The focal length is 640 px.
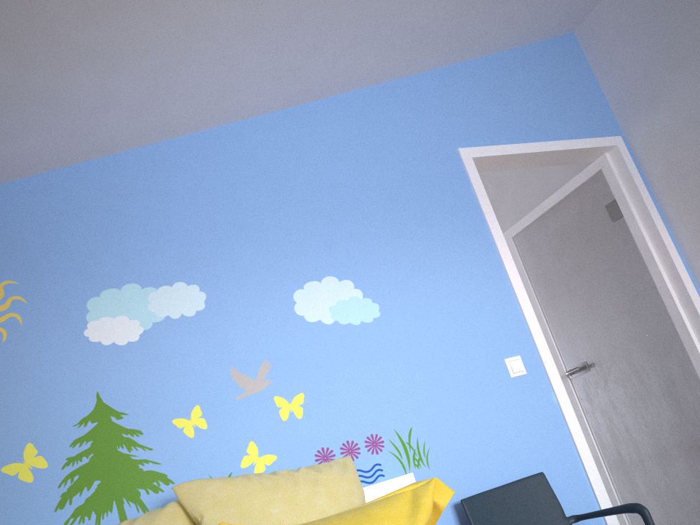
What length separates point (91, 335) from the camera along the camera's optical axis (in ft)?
6.98

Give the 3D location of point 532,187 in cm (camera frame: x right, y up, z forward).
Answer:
(117, 48, 417)

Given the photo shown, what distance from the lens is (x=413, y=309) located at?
8.47ft

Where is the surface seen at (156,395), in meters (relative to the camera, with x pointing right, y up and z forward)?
(-0.64, -0.44, 2.11)

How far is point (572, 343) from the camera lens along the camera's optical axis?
379 cm

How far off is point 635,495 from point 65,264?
312 cm

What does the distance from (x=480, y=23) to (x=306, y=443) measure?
2.06 m

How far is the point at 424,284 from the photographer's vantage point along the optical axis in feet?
8.70

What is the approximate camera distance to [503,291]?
109 inches

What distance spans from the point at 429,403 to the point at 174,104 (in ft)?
4.77

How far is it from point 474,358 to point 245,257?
3.27 feet

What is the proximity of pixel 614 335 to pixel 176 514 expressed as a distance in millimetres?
2626

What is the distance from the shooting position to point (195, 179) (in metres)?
2.50

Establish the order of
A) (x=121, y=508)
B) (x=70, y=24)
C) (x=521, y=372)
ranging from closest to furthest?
(x=70, y=24) → (x=121, y=508) → (x=521, y=372)

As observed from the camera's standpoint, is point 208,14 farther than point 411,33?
No

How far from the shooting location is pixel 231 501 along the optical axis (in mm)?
1750

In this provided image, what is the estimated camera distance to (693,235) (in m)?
3.17

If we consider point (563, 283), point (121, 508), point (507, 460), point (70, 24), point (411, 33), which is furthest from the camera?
point (563, 283)

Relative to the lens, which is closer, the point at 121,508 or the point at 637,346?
the point at 121,508

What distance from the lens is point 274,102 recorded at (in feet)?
8.87

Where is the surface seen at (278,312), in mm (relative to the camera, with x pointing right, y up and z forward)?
(-265, -185, 2384)

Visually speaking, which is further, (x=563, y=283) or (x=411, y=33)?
(x=563, y=283)

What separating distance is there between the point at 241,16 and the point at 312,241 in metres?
0.86
